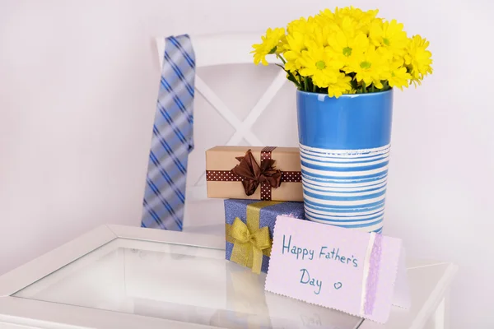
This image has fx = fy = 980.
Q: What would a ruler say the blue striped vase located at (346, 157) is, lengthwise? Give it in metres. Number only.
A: 0.20
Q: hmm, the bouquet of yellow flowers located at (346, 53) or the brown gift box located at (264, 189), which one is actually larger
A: bouquet of yellow flowers
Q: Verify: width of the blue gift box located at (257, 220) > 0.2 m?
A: nope
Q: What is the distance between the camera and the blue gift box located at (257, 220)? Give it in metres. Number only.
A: 1.58
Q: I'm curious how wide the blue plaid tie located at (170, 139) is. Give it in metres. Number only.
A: 0.09
